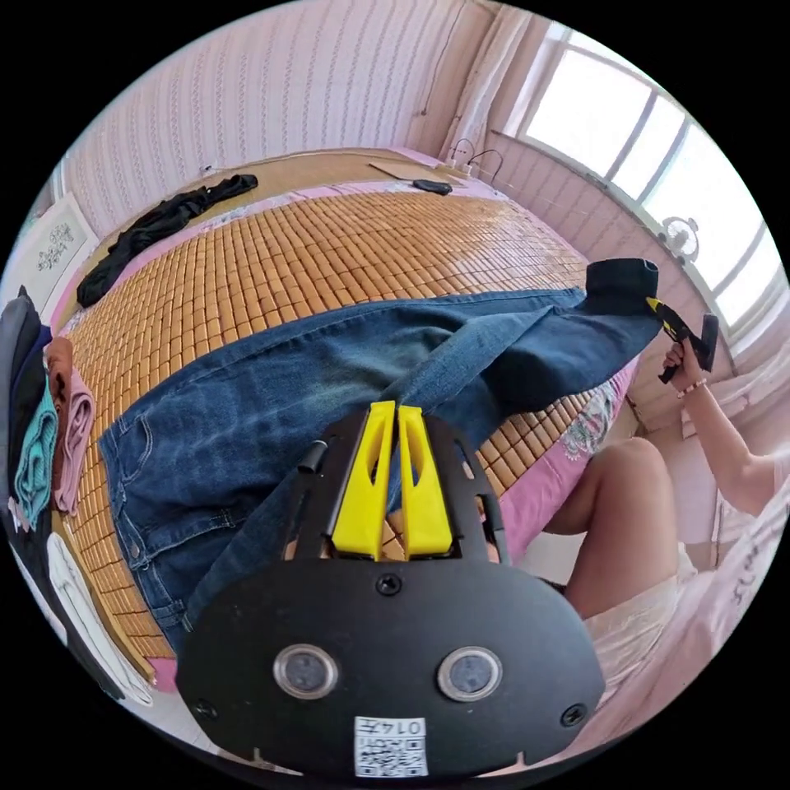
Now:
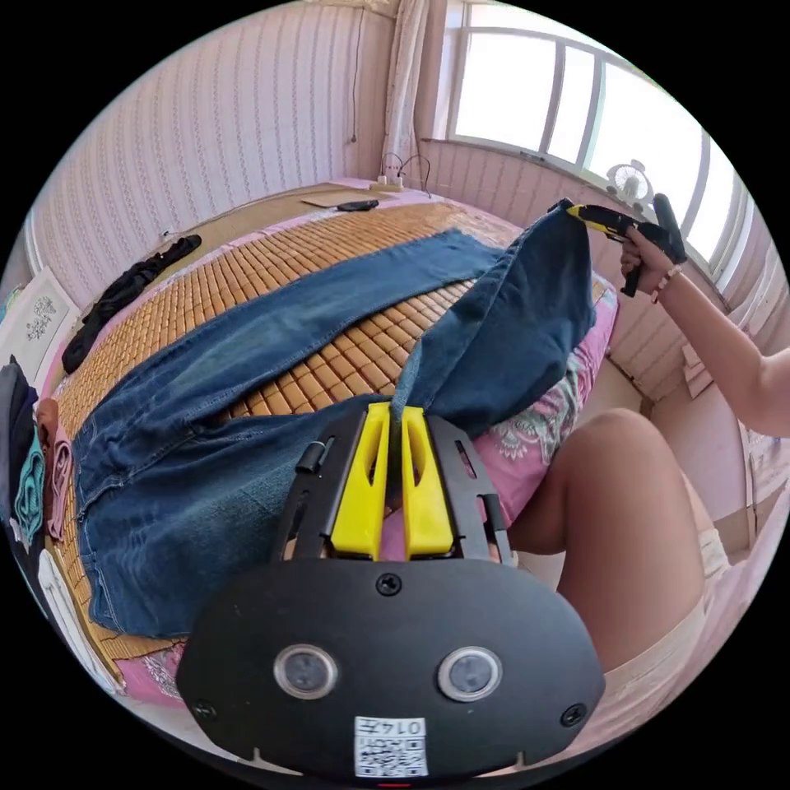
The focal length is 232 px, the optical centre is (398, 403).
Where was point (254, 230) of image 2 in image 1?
[324, 185]
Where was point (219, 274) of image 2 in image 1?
[298, 225]
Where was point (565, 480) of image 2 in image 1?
[600, 478]
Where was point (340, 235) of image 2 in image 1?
[427, 217]
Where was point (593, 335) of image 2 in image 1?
[625, 371]
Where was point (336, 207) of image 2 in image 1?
[411, 182]
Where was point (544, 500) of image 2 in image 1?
[581, 492]
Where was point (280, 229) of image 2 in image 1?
[356, 191]
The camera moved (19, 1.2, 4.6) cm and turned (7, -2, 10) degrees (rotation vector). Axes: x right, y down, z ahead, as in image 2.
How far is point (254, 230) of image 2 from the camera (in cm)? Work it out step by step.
Match in image 1: (324, 185)
Lens distortion: too large to triangulate
Estimated depth: about 65.5 cm
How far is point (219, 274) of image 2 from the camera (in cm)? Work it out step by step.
Match in image 1: (298, 225)
Lens distortion: too large to triangulate
Estimated depth: about 47.0 cm
